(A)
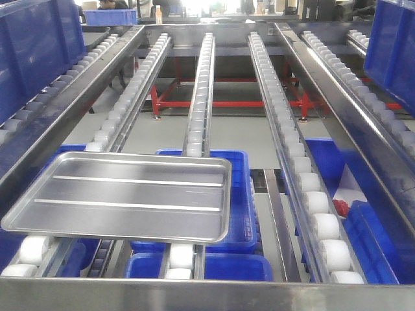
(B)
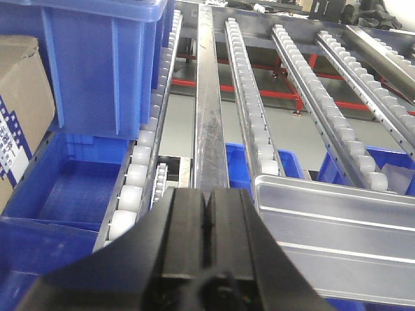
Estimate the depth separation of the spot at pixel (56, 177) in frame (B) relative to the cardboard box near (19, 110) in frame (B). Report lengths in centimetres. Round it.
72
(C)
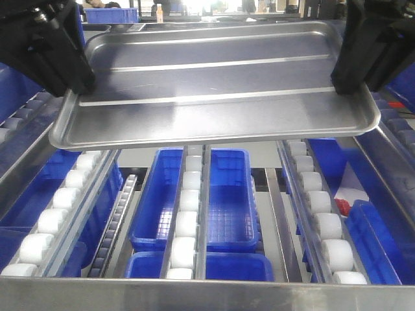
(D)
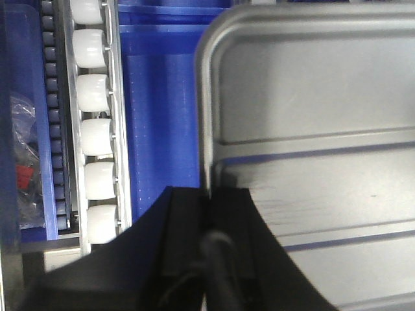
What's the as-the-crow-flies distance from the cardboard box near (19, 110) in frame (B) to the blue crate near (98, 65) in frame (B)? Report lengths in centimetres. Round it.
9
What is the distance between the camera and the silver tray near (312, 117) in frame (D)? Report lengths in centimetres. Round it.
12
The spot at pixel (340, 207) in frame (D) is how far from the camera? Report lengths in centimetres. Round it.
13
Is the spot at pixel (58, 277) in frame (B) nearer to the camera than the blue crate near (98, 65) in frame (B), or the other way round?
spot at pixel (58, 277) in frame (B)
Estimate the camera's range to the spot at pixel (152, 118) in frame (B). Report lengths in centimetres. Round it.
48
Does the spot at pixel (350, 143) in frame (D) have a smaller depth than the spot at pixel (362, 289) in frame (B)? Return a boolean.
true
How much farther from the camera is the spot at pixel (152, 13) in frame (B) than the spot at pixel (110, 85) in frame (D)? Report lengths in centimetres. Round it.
5
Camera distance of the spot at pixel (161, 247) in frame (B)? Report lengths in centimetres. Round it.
8
